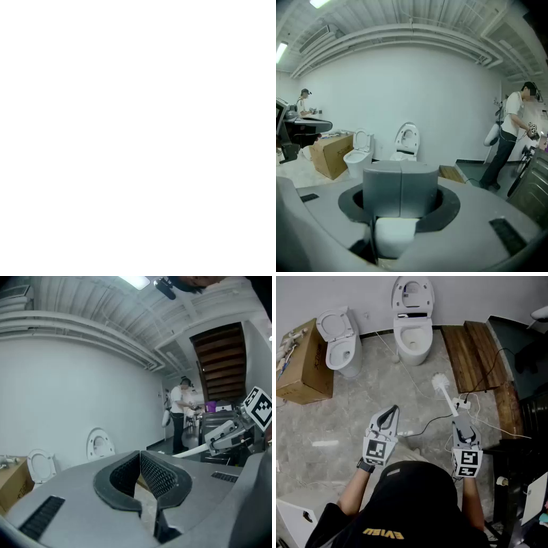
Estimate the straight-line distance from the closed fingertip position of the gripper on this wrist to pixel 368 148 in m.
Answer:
1.450

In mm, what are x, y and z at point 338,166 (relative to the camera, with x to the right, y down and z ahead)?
(-1273, 556, 1023)

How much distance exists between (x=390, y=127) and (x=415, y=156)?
27.49 inches

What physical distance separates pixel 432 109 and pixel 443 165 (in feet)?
3.979

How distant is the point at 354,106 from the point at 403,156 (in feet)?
4.709

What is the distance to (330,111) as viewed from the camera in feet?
4.548

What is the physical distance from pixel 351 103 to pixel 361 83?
0.478 m

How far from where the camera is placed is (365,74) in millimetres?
1223

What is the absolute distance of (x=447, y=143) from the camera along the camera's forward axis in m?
1.599

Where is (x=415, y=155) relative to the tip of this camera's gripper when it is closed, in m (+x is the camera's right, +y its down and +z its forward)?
(0.086, 0.285, 1.281)

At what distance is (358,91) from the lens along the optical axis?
51.45 inches

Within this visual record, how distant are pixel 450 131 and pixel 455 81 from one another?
961mm

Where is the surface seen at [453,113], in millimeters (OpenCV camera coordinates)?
(803, -423, 1455)

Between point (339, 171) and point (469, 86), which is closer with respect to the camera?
point (339, 171)

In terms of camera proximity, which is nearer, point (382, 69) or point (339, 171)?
point (339, 171)

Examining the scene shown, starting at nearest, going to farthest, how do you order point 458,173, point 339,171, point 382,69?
1. point 339,171
2. point 382,69
3. point 458,173

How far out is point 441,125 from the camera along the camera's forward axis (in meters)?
1.508

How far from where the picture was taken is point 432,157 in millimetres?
1668

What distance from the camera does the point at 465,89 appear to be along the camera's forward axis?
133.4cm

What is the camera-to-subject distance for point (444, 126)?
151.6cm

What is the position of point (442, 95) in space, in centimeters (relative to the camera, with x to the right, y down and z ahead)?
(58.7, -73.9, 137.2)

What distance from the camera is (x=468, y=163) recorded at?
1699mm

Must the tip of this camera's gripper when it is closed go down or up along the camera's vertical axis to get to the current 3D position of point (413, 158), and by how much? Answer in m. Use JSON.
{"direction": "down", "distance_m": 0.339}

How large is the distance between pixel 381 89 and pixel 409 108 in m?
0.673

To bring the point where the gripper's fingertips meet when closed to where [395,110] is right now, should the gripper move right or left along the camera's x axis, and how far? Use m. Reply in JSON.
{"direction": "left", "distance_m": 0.271}

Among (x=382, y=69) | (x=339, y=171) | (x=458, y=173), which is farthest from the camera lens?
(x=458, y=173)
